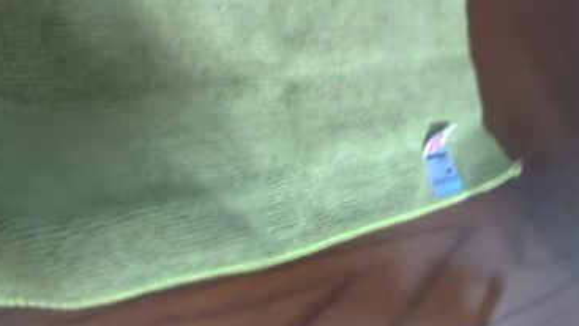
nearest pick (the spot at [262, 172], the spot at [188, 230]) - The spot at [188, 230]
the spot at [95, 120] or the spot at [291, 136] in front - The spot at [95, 120]
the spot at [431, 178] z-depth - 28 centimetres
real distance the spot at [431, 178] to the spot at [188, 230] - 15 centimetres
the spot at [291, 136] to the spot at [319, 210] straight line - 3 centimetres
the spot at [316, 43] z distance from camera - 23 centimetres
